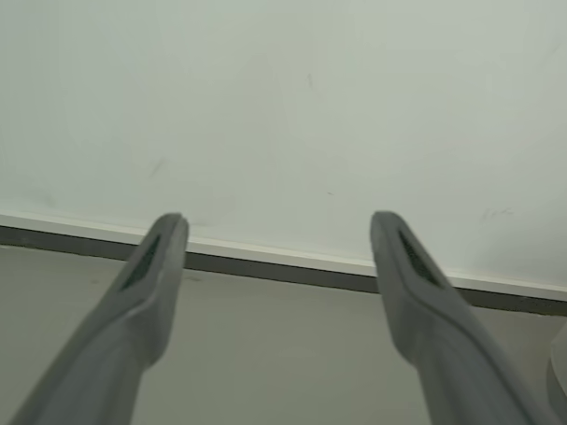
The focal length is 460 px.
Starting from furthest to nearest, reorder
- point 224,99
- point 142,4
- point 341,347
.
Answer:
point 341,347, point 224,99, point 142,4

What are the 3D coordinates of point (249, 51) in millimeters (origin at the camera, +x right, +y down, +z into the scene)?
(-45, -216, 599)

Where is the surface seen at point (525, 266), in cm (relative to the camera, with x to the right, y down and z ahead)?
(44.1, 9.8, 84.1)

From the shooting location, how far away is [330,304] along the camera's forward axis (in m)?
0.81

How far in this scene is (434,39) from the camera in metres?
0.60

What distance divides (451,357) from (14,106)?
0.71 meters

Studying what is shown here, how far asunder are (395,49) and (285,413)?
1.689 ft

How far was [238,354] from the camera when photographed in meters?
0.69

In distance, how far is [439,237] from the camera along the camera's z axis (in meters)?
0.79

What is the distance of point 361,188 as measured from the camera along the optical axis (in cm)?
72.9

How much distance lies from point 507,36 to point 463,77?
0.07 metres

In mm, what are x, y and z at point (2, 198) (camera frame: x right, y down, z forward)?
(-452, -22, 707)

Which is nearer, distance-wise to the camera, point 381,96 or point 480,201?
point 381,96

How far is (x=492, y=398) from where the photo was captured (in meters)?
0.07

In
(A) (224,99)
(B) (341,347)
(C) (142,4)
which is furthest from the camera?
(B) (341,347)

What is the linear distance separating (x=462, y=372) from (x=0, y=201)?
2.636ft

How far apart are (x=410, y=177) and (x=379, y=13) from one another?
258 millimetres

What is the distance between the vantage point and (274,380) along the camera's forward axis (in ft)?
2.17

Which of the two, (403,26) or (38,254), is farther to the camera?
(38,254)

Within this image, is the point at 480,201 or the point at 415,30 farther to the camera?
the point at 480,201

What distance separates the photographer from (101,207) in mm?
727

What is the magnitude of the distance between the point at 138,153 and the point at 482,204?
1.829 feet

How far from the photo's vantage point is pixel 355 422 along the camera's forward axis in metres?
0.64
